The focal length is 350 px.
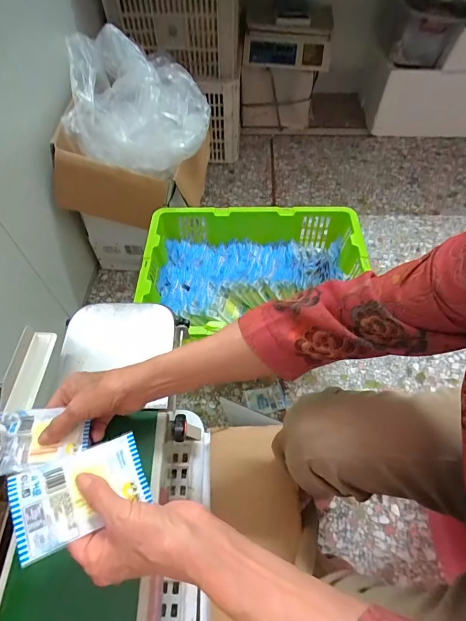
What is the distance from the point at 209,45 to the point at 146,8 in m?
0.206

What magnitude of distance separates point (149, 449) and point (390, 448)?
0.908 ft

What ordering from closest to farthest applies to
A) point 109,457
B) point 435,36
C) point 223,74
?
point 109,457 < point 223,74 < point 435,36

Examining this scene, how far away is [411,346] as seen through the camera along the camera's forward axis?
1.027ft

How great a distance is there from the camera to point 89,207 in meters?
0.884

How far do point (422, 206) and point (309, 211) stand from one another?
0.802m

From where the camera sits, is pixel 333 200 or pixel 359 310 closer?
pixel 359 310

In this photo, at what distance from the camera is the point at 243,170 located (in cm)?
156.1

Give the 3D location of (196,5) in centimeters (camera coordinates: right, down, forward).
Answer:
(-10.7, -88.6, 102.4)

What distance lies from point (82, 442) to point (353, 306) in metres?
0.320

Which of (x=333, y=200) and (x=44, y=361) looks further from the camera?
(x=333, y=200)

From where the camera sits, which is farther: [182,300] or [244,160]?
[244,160]

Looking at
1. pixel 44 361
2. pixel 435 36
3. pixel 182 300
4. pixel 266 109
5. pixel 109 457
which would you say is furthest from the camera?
pixel 266 109

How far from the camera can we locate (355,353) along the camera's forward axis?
0.349 metres

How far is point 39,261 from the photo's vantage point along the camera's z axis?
82.3 cm

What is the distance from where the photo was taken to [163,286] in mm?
803

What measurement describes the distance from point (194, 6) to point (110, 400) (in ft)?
3.877

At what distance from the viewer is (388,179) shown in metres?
1.523

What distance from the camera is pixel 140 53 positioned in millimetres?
912

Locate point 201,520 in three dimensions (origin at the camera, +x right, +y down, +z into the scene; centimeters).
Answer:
(-2.5, 16.5, 27.7)

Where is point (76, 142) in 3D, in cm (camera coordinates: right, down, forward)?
(-37.0, -39.7, 83.6)

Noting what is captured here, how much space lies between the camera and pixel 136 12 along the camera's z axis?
1.069 meters

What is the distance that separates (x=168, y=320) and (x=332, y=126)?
170.0cm
